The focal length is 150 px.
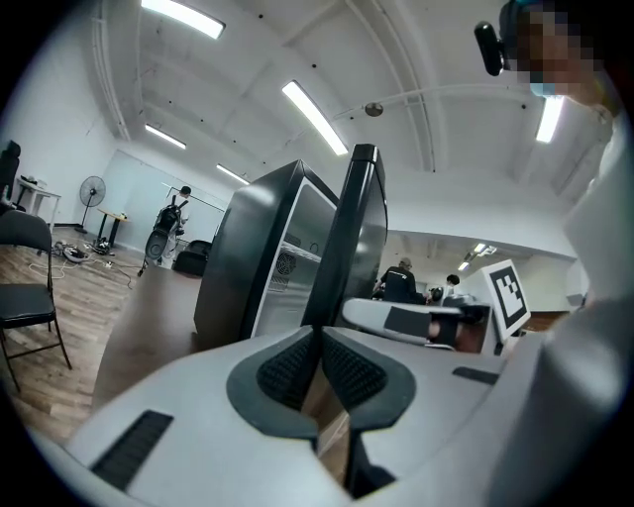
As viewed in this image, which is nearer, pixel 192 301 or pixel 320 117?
pixel 192 301

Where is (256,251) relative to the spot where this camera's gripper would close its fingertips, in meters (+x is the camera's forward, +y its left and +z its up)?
(0.110, 0.102, 0.056)

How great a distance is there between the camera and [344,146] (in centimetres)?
187.9

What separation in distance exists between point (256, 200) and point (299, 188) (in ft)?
0.339

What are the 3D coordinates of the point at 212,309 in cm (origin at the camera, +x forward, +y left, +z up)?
(28.5, 23.5, -12.7)

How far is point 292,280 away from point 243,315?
340 millimetres

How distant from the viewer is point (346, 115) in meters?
2.066

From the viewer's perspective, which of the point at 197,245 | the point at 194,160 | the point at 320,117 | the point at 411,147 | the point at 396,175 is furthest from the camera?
the point at 194,160

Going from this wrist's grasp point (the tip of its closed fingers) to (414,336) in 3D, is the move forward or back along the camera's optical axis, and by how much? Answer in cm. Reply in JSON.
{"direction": "back", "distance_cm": 2.4}

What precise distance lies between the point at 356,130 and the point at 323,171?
5.336 ft

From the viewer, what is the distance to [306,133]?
8.998 ft

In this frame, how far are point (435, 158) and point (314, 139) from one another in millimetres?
2464

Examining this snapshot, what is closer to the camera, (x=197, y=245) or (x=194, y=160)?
(x=197, y=245)

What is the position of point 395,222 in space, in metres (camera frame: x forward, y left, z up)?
(2.557, -1.452, 0.569)

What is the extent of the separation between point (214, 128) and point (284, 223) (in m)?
5.076

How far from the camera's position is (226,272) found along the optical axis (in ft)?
0.903

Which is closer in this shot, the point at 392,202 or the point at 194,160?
the point at 392,202

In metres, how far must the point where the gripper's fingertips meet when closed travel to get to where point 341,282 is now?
0.033

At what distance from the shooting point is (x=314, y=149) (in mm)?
3135

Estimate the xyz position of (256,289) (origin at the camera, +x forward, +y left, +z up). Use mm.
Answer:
(203, 88, -53)

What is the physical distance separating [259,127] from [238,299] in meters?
4.205

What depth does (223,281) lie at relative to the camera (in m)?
0.274

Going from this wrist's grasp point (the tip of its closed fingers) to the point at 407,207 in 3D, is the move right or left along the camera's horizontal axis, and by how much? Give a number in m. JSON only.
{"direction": "right", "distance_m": 1.666}

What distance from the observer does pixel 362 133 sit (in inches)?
91.26

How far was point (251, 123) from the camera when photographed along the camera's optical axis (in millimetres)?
2703

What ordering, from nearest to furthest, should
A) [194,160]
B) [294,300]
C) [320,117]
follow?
1. [294,300]
2. [320,117]
3. [194,160]

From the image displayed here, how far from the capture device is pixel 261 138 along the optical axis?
3.157m
